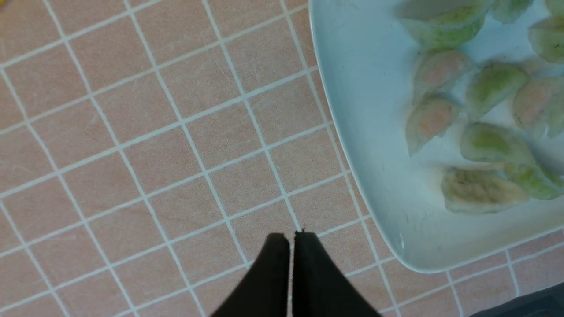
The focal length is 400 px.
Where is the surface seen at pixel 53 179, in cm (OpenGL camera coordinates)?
(-16.2, -1.1, -28.0)

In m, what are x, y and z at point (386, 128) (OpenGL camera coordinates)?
(0.072, 0.024, -0.279)

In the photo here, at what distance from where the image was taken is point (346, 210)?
11.68 inches

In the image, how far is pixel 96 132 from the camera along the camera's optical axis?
0.28m

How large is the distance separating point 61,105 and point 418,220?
0.26 m

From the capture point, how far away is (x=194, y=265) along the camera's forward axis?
299 mm

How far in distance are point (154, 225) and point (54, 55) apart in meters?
0.13

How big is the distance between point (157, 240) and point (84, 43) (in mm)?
144

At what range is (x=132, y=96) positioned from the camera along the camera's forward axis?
27.1 centimetres

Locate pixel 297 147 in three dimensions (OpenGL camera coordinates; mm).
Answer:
(10, 11, -285)

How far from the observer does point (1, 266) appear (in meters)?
0.29

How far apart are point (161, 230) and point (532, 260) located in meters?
0.29

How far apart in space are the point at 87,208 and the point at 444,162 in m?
0.26

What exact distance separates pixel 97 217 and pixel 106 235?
0.01 meters

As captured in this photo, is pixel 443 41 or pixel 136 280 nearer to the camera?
pixel 443 41

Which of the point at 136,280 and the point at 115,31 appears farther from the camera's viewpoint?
the point at 136,280

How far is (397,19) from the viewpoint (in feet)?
0.86

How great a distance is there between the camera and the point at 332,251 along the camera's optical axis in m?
0.30

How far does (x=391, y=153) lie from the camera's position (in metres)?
0.28

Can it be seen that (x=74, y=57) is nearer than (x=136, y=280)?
Yes

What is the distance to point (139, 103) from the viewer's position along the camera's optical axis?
272 millimetres
